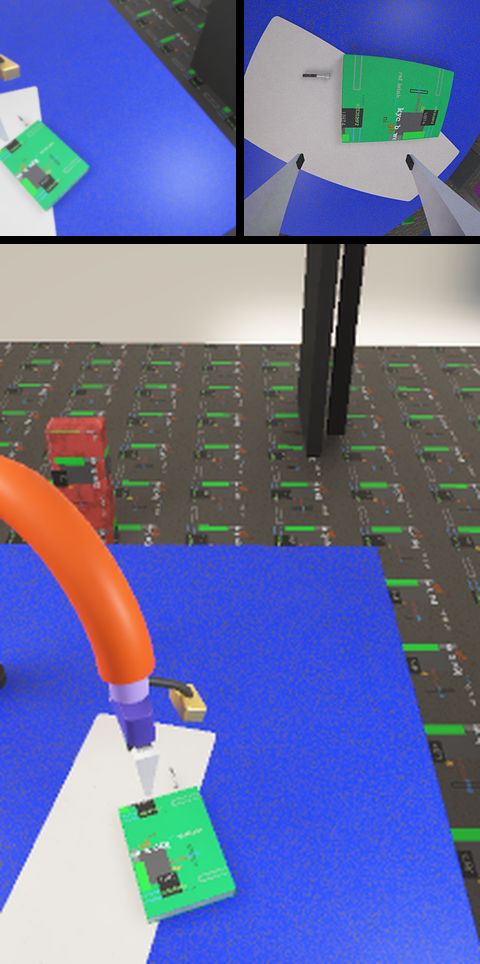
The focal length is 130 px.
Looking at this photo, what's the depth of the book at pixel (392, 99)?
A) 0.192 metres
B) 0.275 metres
A)
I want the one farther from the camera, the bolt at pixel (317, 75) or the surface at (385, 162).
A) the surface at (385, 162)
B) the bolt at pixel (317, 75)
A)
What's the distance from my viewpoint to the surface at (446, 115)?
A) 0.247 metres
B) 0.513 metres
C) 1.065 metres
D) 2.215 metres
A)
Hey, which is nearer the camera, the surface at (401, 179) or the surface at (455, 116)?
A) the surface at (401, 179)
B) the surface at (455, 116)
B)
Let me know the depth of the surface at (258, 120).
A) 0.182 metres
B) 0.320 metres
A)
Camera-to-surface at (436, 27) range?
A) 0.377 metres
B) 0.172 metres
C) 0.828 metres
B)
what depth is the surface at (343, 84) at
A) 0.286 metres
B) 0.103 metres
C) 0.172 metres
C)
